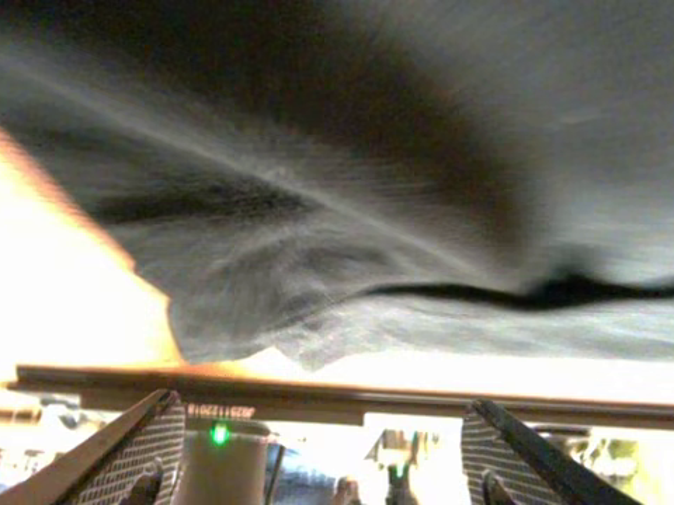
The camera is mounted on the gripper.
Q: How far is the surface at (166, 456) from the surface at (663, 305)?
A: Roughly 16.4cm
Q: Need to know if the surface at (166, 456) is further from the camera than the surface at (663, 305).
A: No
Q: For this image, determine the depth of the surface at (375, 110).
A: Roughly 8.4cm
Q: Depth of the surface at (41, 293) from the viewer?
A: Roughly 18.8cm
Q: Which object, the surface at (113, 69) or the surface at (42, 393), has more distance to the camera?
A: The surface at (42, 393)
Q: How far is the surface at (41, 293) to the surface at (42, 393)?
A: Roughly 16.5cm
